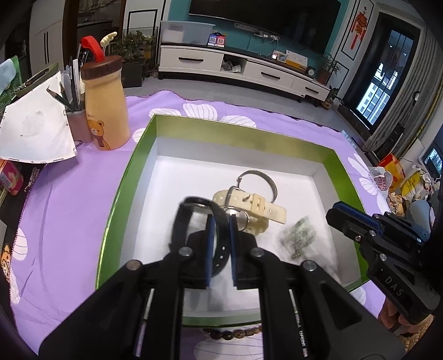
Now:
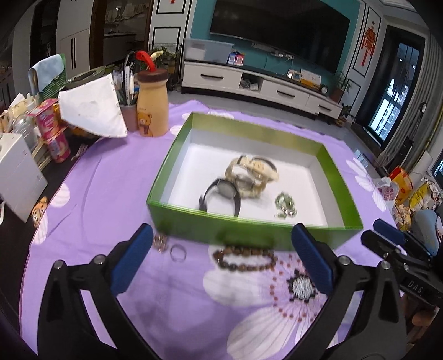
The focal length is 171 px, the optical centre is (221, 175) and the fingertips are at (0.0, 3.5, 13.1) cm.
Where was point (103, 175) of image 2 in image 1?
[55, 213]
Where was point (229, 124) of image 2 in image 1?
[208, 128]
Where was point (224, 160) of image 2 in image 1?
[203, 177]
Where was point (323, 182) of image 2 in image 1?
[330, 193]
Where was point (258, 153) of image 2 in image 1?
[248, 165]
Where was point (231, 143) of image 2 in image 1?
[211, 153]
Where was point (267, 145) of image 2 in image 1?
[261, 153]
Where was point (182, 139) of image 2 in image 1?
[144, 154]
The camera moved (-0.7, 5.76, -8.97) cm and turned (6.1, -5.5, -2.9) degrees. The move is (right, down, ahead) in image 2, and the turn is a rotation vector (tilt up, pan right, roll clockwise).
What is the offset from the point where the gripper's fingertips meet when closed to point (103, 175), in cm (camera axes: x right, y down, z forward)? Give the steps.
In image 1: (55, 213)
Lens distortion: too large to triangulate
Depth by eye ≈ 24.2 cm
Right of the camera ≈ -20.3 cm
Down from the camera ≈ -0.1 cm
Offset = (right, down, depth) - fingertips = (-20.3, -0.1, 24.2) - (0.0, 3.5, 13.1) = (-20.3, -3.6, 11.1) cm
Would closing now pinch that exact spot? no
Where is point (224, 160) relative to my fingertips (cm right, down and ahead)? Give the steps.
In image 1: (203, 177)
Lens distortion: small
Without the rotation = (203, 177) rotated by (-6.1, 5.5, 2.9) degrees = (219, 195)
Disparity in y = 195 - 160 = 35 px
Pixels from centre = 195 - 175 = 20 px
Depth = (focal length × move down - pixels from centre × move ahead) / disparity = (171 × 5.76 - 20 × (-8.97)) / 35 = (984.96 - (-179.4)) / 35 = 1164.36 / 35 = 33.3 cm
Right of the camera = (x - centre x) × depth / focal length = (224 - 221) × 33.3 / 171 = 0.6 cm
Down from the camera = (y - centre y) × depth / focal length = (160 - 175) × 33.3 / 171 = -2.9 cm
Offset = (right, down, depth) - fingertips = (0.6, -2.9, 33.3) - (0.0, 3.5, 13.1) = (0.6, -6.4, 20.2) cm
Would closing now pinch that exact spot? no
